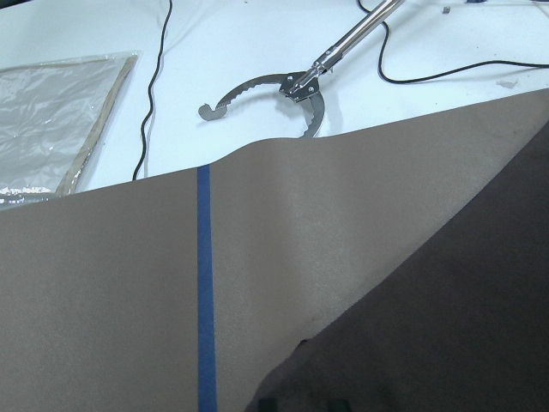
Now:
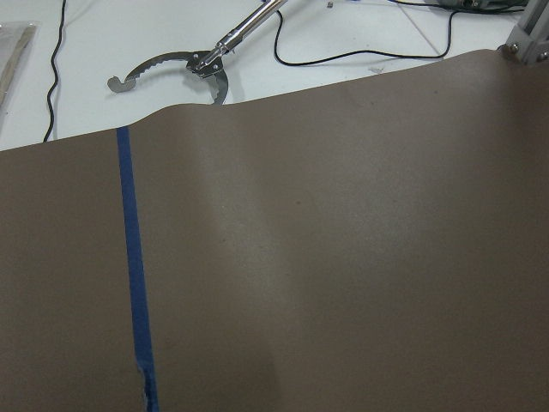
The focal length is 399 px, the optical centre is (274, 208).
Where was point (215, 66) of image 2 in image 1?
[311, 88]
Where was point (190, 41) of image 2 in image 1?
[285, 62]
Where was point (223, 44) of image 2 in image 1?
[320, 63]
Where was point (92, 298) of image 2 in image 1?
[153, 378]
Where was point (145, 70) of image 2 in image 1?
[236, 96]
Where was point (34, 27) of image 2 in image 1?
[136, 57]
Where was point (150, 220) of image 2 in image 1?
[225, 282]
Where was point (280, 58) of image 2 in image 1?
[386, 75]
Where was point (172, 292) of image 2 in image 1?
[245, 383]
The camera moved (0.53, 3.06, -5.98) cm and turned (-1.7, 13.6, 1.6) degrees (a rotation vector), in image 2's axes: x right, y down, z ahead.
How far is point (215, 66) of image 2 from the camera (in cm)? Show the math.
Match in image 1: (311, 88)
Lens distortion: small
With the camera's turn undone = (311, 88) rotated by (1.7, -13.6, -1.6) degrees = (212, 74)
Shift in y = 74 - 66 = 8 px, too small to triangulate
Depth by eye ~ 51.2 cm
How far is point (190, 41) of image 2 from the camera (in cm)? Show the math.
Match in image 1: (285, 62)
Lens distortion: small
With the camera's turn undone = (285, 62) rotated by (1.7, -13.6, -1.6) degrees = (184, 46)
Shift in x = 184 - 190 = -6 px, too small to triangulate
Depth by eye ~ 57.7 cm
